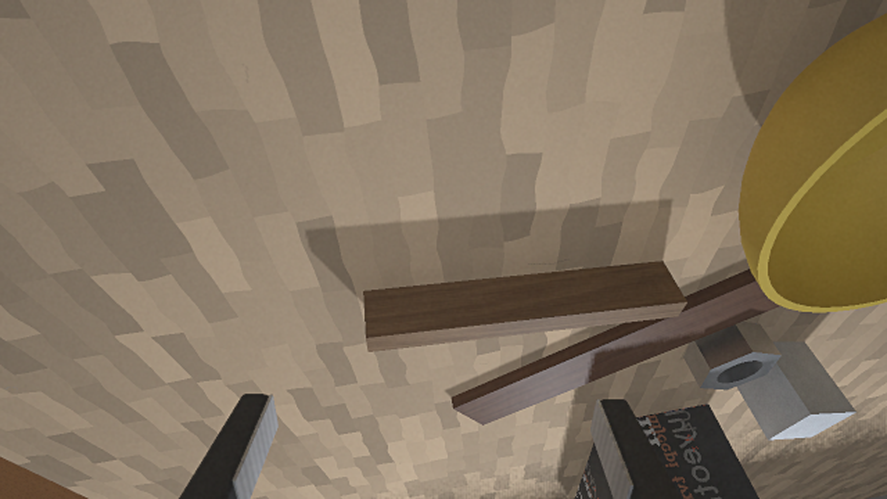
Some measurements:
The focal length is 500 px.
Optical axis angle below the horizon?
42°
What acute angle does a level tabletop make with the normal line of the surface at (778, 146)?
22°
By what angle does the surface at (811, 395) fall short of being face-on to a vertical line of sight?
90°
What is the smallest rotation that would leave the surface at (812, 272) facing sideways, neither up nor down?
20°
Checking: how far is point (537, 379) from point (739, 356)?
0.09 meters
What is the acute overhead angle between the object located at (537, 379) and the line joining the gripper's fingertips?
34°
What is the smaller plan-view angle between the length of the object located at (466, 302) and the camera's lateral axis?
2°
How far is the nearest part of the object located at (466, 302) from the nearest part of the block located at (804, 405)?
0.10 meters
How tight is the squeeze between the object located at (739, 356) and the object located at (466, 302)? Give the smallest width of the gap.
0.06 meters
